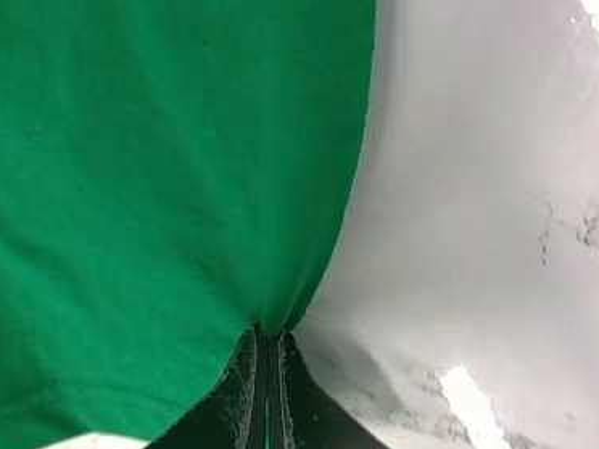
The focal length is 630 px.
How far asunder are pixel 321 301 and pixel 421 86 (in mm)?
58

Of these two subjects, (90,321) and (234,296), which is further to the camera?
(90,321)

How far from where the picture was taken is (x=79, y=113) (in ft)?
0.48

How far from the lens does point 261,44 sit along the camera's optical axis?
0.13 m

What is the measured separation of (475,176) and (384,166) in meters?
0.02

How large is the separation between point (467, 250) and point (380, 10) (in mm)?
54

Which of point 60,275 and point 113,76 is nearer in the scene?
point 113,76

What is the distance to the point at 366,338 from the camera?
158mm

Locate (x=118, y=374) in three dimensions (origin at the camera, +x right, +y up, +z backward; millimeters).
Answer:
(-54, -45, -185)

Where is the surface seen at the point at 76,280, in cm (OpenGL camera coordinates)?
(-6.2, -1.6, -17.1)

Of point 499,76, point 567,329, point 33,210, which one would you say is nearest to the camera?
point 499,76

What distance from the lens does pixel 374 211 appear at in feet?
0.46

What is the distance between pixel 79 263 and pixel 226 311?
0.04m

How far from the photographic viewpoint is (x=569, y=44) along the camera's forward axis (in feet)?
0.38

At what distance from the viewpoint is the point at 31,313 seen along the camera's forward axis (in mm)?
182

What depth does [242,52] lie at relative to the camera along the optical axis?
0.421 feet

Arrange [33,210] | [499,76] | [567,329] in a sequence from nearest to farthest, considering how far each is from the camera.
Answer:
[499,76] < [567,329] < [33,210]

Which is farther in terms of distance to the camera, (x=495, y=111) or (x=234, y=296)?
(x=234, y=296)

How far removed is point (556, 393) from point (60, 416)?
0.15m

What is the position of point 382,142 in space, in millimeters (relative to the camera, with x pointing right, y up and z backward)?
(17, 17, -132)

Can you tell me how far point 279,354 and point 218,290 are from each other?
0.04 meters

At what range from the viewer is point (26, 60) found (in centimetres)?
14.4

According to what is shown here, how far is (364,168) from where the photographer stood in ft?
0.45
